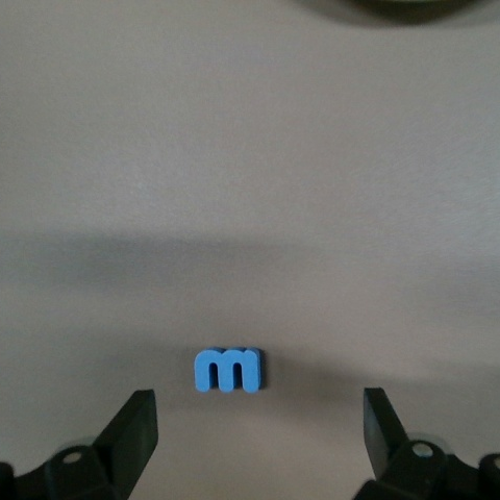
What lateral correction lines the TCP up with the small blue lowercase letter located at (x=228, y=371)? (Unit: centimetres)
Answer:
2.1 cm left.
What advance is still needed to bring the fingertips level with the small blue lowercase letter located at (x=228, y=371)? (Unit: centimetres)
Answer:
Around 5.8 cm.
